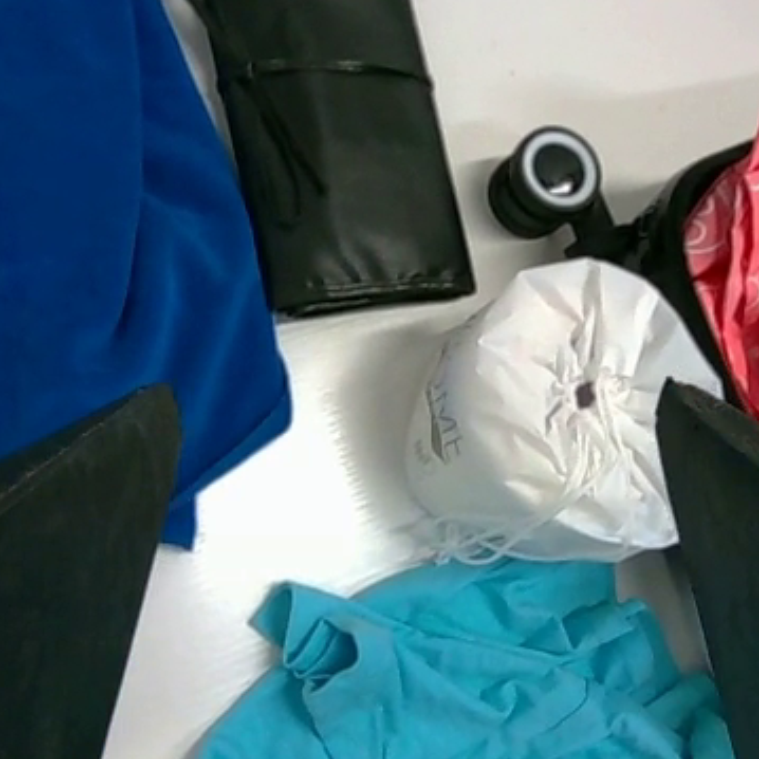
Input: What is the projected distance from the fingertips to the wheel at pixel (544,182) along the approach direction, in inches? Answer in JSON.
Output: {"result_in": 10.7}
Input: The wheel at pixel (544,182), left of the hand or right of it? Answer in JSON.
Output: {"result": "right"}
